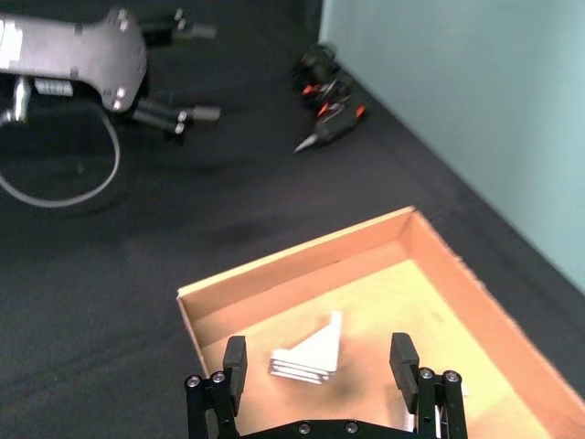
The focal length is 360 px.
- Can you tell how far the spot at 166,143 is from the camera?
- Roughly 0.366m.
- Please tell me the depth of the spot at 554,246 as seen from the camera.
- Roughly 0.602m.
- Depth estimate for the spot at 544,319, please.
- Roughly 0.302m.
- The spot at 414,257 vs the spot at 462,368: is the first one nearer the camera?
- No.
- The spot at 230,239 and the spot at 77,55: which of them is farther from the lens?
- The spot at 230,239.
